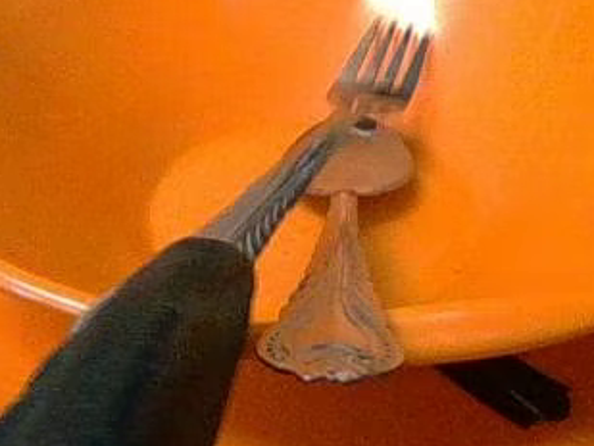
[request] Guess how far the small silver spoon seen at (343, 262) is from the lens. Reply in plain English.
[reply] The distance from the camera to the small silver spoon seen at (343, 262) is 0.161 m.
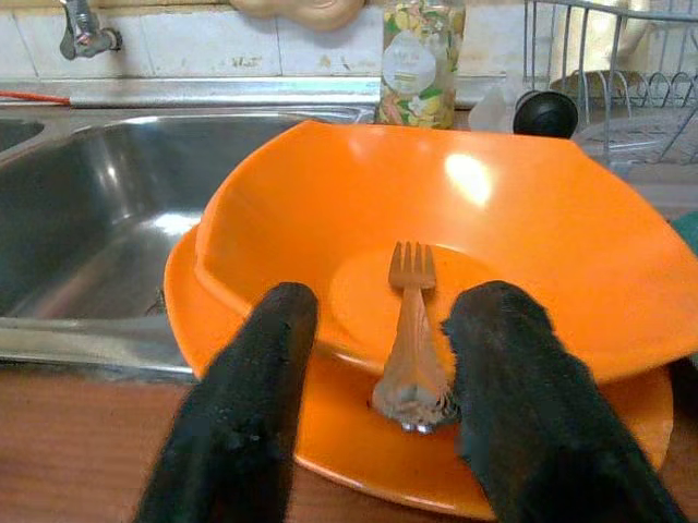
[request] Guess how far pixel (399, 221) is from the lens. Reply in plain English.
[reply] The distance from the camera to pixel (399, 221) is 0.256 m.
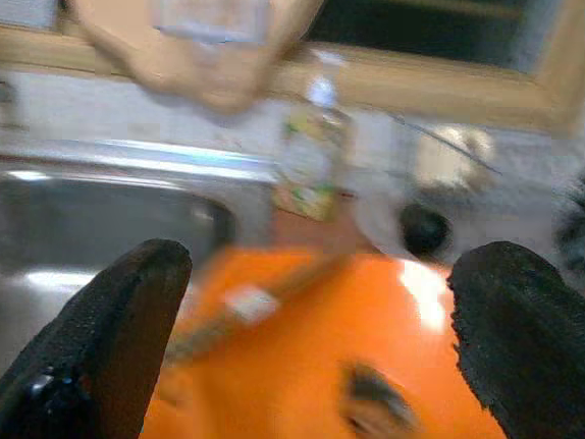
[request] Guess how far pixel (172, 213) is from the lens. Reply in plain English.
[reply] The distance from the camera to pixel (172, 213) is 0.515 m.
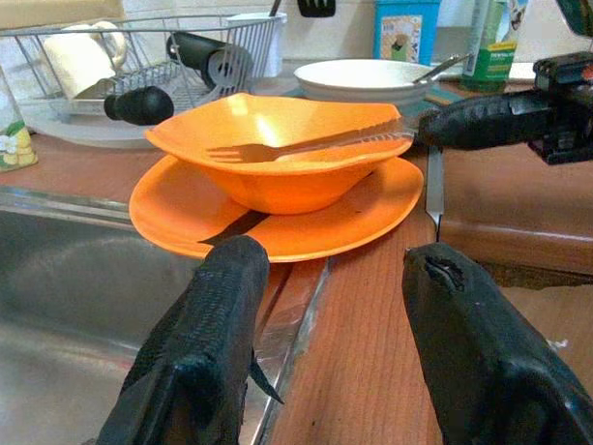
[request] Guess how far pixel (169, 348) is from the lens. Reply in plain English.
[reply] The distance from the camera to pixel (169, 348) is 0.060 m.
